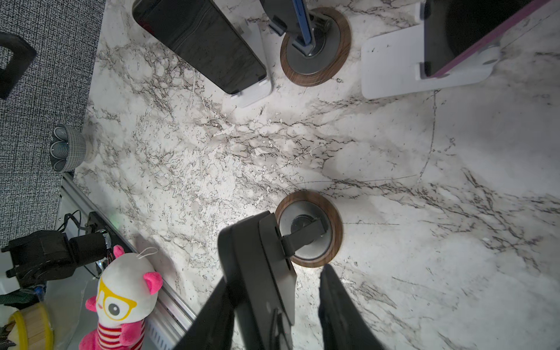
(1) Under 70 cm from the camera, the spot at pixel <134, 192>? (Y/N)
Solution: Y
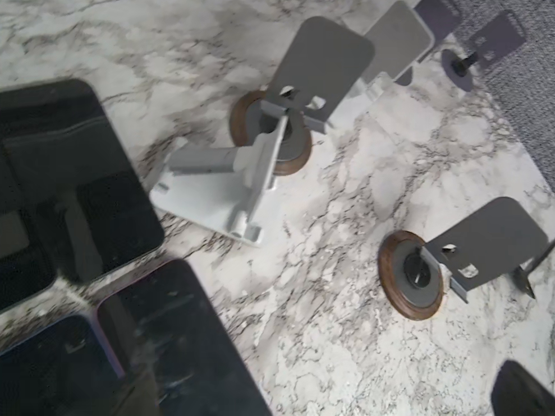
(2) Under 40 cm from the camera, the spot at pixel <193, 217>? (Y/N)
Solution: Y
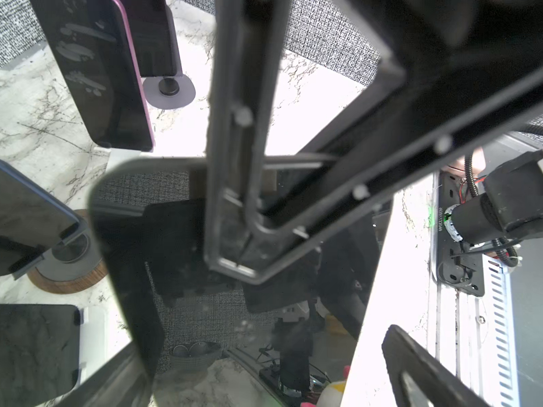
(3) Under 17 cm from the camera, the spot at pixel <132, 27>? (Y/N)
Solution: N
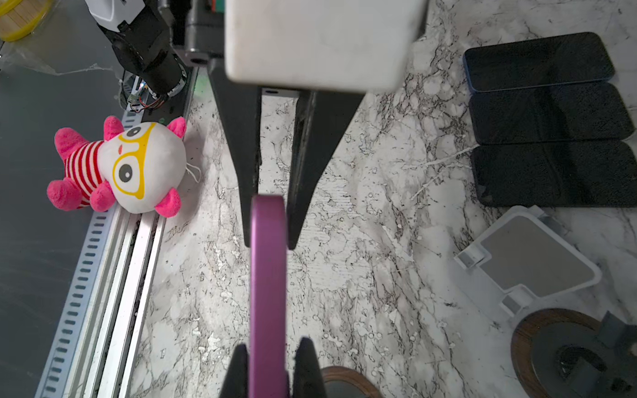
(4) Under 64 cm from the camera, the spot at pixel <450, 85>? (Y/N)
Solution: Y
